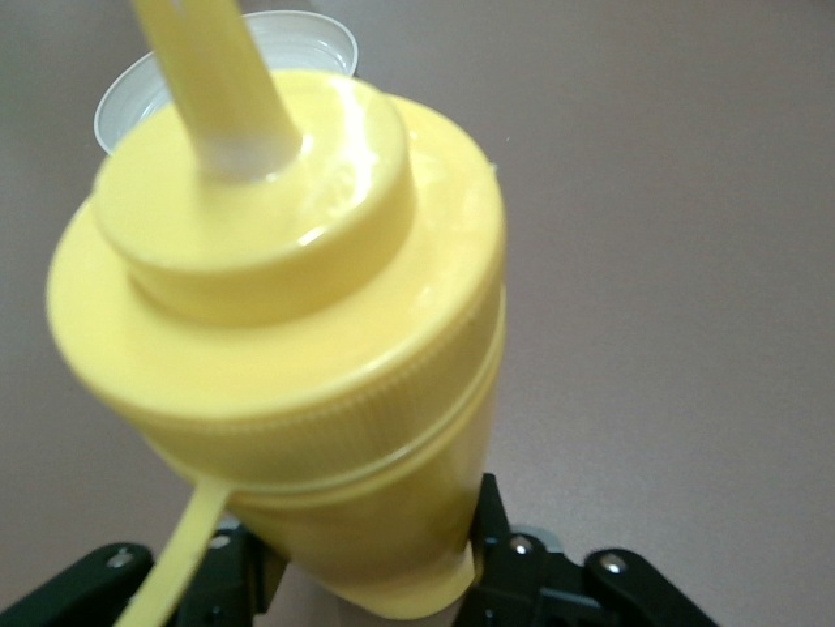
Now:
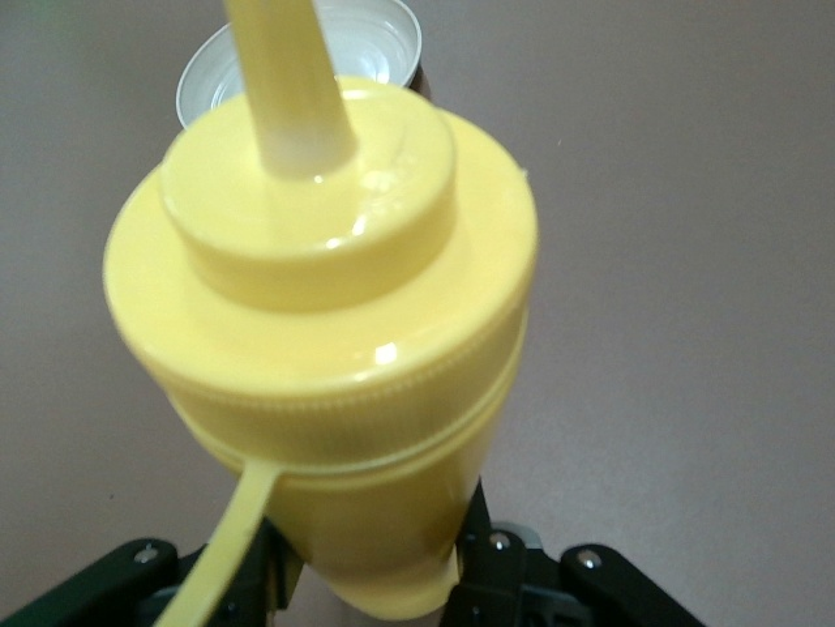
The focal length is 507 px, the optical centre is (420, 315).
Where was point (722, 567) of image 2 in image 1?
[750, 564]
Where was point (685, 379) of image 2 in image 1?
[672, 358]
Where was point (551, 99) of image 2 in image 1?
[493, 100]
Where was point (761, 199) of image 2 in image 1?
[717, 173]
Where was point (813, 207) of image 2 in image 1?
[769, 176]
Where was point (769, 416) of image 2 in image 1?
[768, 387]
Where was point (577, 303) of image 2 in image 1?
[545, 291]
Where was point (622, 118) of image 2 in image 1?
[567, 111]
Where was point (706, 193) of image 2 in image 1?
[662, 173]
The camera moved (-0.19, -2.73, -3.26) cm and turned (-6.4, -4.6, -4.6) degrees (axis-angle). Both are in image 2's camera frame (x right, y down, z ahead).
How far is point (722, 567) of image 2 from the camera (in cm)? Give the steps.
Match in image 1: (750, 564)
Lens distortion: small
Without the rotation = (750, 564) rotated by (6.4, 4.6, 4.6) degrees = (773, 535)
Parallax in x = 773 - 722 = 51 px
Pixels from centre = 773 - 420 = 353 px
Depth = (focal length * move right - pixels from centre * move ahead) / parallax = (507 * (-0.19) - 353 * (-3.26)) / 51 = (-96.33 - (-1150.78)) / 51 = 1054.45 / 51 = 20.7 cm
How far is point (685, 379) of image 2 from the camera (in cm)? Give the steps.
Match in image 1: (672, 358)
Lens distortion: small
Without the rotation = (672, 358) rotated by (6.4, 4.6, 4.6) degrees = (721, 324)
Parallax in y = 324 - 379 = -55 px
Pixels from centre = 324 - 315 = 9 px
Depth = (focal length * move down - pixels from centre * move ahead) / parallax = (507 * (-2.73) - 9 * (-3.26)) / (-55) = (-1384.11 - (-29.34)) / (-55) = -1354.77 / (-55) = 24.6 cm
